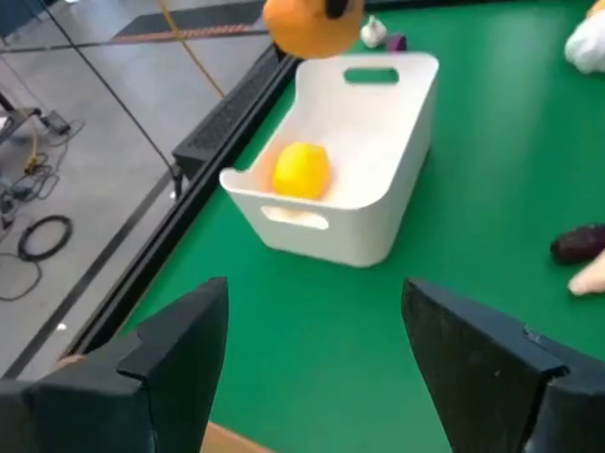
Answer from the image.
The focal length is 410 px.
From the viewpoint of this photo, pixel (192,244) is 40.6 cm away.
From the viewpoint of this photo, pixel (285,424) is 27.2 cm away.
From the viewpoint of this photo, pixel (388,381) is 27.5 cm away.
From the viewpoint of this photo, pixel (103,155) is 225.4 cm away.
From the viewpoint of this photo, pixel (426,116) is 35.9 cm away.
